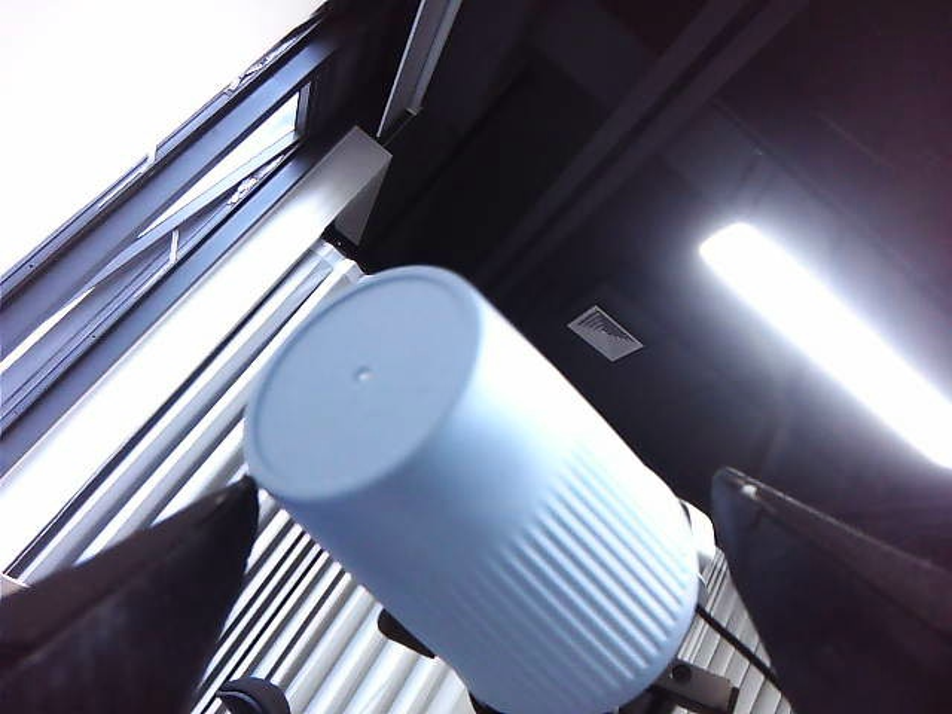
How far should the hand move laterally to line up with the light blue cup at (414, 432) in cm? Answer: Left by 1.2 centimeters
